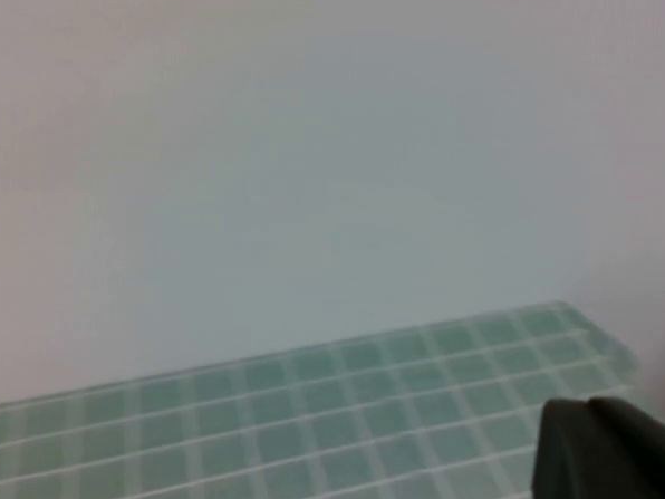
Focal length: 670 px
From where the camera stands, is the pale wall at (301, 151) or the point at (653, 310) closer?
pale wall at (301, 151)
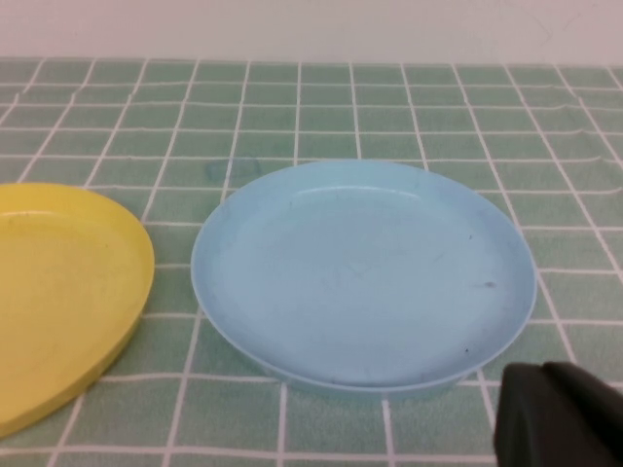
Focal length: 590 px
From where the camera stands, is the yellow plate at (61, 286) or the point at (47, 189) closer?
yellow plate at (61, 286)
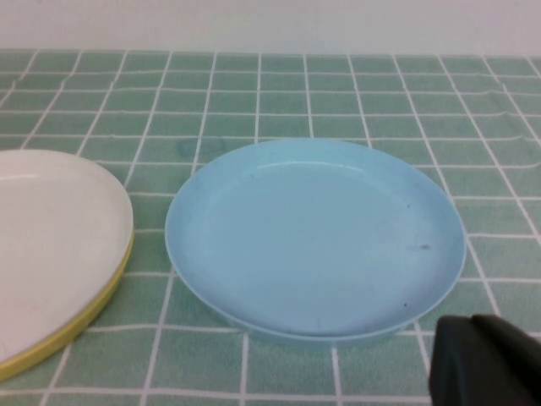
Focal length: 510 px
From where the camera stands, is the point at (166, 56) or the blue plate at (314, 236) closer?
blue plate at (314, 236)
